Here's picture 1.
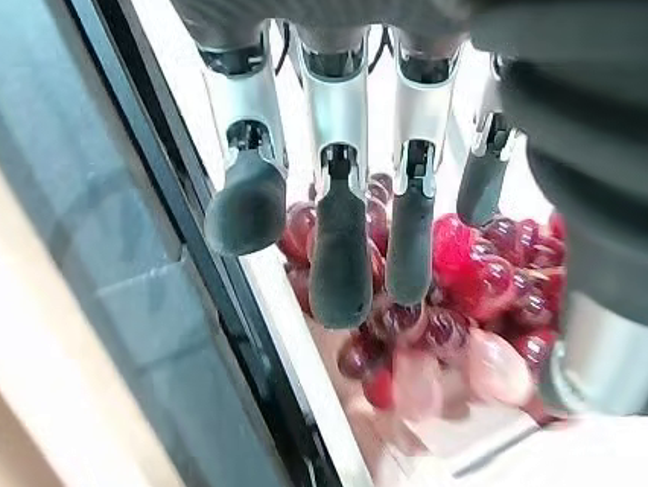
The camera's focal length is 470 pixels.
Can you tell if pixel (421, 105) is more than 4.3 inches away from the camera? Yes
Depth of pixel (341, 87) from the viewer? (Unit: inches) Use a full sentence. From the look of it, pixel (341, 87) is 5.2 inches from the camera.
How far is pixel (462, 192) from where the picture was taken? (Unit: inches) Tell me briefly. Pixel (462, 192) has a depth from the camera of 6.2 inches.
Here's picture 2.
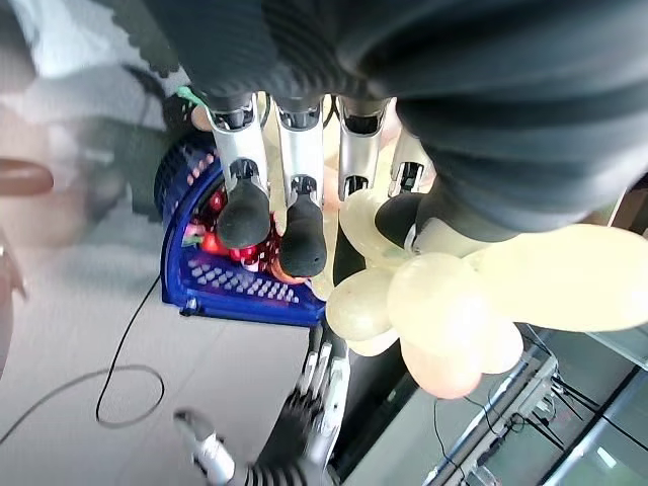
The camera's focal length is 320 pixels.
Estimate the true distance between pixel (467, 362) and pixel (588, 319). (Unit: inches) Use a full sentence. A string stretched from pixel (467, 362) to pixel (588, 319) would measure 1.1 inches.
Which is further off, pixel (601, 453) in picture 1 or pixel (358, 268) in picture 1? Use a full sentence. Of pixel (601, 453) in picture 1 and pixel (358, 268) in picture 1, the one sitting further away is pixel (601, 453) in picture 1.
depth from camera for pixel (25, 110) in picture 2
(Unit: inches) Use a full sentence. The distance from the camera to pixel (25, 110) in picture 2 is 21.4 inches.
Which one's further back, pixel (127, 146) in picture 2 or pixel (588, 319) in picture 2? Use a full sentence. When pixel (127, 146) in picture 2 and pixel (588, 319) in picture 2 are compared by camera distance, the farther is pixel (127, 146) in picture 2.
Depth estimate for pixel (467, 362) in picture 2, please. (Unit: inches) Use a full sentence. The estimated depth of pixel (467, 362) in picture 2 from the camera is 3.2 inches.
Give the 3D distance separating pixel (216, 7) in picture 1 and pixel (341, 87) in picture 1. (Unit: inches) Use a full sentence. The direct distance between pixel (216, 7) in picture 1 and pixel (341, 87) in picture 1 works out to 1.9 inches.
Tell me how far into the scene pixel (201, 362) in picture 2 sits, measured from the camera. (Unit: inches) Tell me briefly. The depth of pixel (201, 362) in picture 2 is 46.0 inches.
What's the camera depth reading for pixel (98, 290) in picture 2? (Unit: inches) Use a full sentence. The range from the camera to pixel (98, 290) in picture 2 is 31.5 inches.
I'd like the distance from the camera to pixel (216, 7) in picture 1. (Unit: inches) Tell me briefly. Pixel (216, 7) in picture 1 is at a depth of 3.5 inches.
